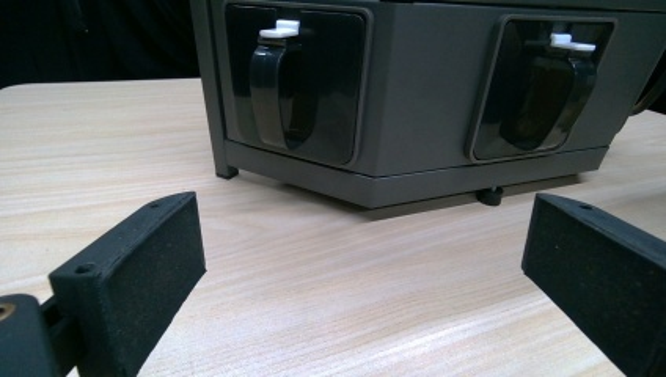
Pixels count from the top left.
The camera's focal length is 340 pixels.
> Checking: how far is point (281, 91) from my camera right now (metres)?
Its depth is about 0.196 m.
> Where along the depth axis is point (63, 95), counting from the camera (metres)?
About 0.456 m from the camera.
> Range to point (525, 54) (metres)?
About 0.216 m from the camera.
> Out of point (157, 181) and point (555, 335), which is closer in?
Point (555, 335), it seems.
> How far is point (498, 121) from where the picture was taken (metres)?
Roughly 0.238 m from the viewpoint.
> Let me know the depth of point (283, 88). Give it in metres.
I'd say 0.197 m.
